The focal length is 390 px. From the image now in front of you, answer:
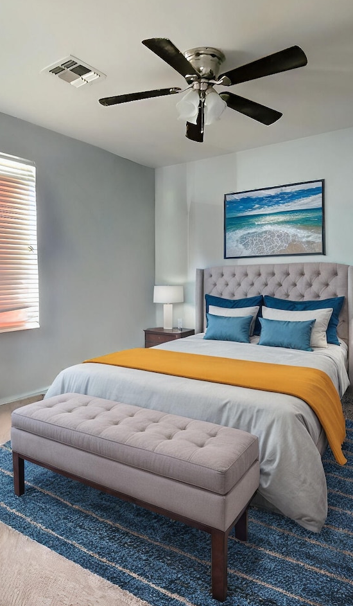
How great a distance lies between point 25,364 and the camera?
12.7 ft

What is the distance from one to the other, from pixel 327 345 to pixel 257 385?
5.17ft

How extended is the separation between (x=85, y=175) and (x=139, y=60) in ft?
6.24

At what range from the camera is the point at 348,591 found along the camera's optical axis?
151cm

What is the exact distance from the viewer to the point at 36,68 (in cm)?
279

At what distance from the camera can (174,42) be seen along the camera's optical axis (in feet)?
8.18

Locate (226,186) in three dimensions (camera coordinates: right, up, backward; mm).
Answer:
(628, 1447, -4812)

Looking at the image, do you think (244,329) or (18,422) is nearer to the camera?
(18,422)

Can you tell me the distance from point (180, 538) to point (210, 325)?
2.47 metres

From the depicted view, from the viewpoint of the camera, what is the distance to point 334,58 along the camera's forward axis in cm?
265

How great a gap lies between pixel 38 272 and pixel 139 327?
1749 millimetres

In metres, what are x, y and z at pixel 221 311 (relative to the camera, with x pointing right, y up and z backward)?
(0.49, -0.10, -4.26)

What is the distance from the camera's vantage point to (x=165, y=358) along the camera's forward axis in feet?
9.96

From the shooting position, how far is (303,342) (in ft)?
11.2

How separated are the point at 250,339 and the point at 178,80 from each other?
244 centimetres

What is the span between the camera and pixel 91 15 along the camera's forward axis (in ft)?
7.29

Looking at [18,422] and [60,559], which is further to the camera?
[18,422]

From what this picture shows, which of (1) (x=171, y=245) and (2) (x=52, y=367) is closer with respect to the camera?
(2) (x=52, y=367)

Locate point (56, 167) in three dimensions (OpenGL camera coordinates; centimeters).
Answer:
(-126, 142, -407)

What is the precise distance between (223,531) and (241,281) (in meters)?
3.33

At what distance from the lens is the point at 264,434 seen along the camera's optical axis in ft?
6.64

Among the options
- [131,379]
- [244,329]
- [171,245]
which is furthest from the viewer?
[171,245]

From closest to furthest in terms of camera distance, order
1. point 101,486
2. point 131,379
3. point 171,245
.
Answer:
point 101,486, point 131,379, point 171,245
